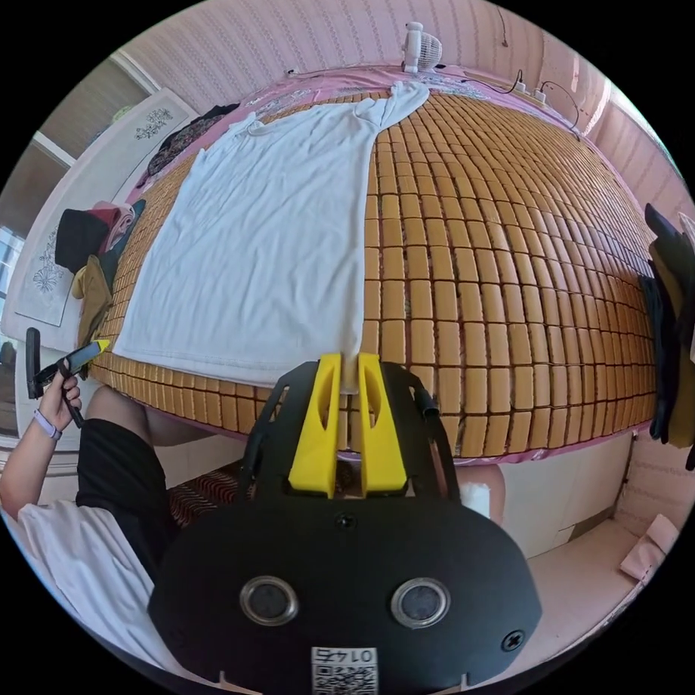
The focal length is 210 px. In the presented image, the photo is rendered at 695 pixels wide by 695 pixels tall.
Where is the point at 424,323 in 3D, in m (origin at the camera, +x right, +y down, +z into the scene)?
(0.065, -0.020, 0.171)

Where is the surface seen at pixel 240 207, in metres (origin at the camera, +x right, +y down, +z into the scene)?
(-0.161, -0.213, 0.257)

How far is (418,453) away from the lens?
0.06 m

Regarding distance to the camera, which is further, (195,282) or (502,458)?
(195,282)

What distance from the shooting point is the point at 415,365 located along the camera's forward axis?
0.17 m

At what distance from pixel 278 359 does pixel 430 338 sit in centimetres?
13.6

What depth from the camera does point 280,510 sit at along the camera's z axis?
0.04 m

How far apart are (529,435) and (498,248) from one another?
17.9 centimetres

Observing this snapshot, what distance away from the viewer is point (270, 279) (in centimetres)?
21.2

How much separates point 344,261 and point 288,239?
0.256 feet

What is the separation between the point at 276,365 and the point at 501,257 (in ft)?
0.80

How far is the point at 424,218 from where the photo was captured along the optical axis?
19.1 cm

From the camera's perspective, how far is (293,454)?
2.54 inches

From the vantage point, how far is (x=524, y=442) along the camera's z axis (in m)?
0.13

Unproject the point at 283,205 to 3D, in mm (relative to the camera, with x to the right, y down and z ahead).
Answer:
(-83, -185, 235)

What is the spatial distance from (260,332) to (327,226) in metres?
0.14

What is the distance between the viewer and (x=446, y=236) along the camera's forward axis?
0.597 ft

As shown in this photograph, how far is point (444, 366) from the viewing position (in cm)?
16.2

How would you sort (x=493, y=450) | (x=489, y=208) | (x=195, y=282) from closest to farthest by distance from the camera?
(x=493, y=450) → (x=489, y=208) → (x=195, y=282)

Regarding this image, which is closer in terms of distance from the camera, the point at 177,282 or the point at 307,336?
the point at 307,336

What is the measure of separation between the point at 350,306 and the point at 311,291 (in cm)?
4.3

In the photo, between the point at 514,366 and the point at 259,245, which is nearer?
the point at 514,366

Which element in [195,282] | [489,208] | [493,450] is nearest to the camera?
[493,450]
